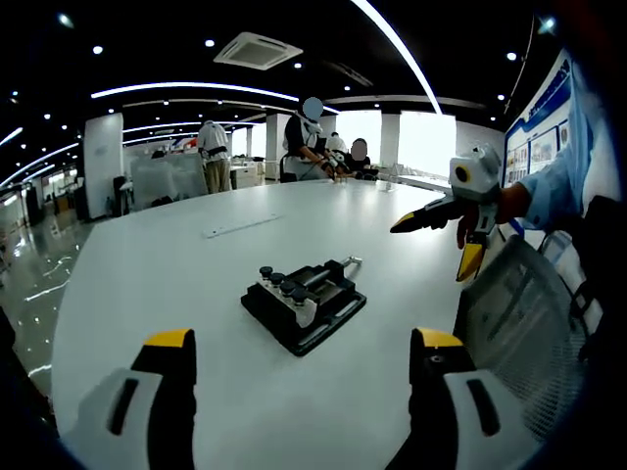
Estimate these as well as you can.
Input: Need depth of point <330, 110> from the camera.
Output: 545.2 cm
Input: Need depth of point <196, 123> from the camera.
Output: 533.7 cm
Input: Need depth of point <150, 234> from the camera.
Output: 52.3 cm
